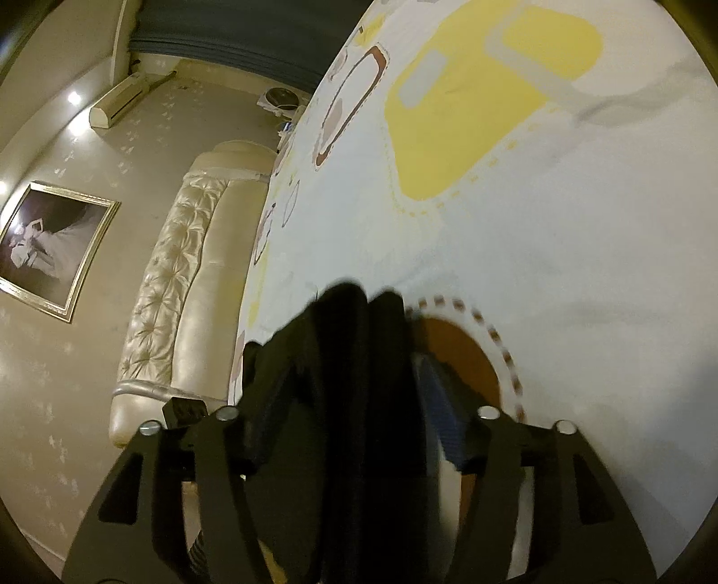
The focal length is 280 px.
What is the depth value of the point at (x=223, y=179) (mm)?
1369 millimetres

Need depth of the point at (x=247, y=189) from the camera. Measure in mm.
1374 millimetres

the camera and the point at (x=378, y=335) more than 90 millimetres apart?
Yes

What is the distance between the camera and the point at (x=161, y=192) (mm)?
1415 millimetres

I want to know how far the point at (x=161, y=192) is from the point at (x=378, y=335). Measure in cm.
197.5 centimetres

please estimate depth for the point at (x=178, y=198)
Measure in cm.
129.1 centimetres

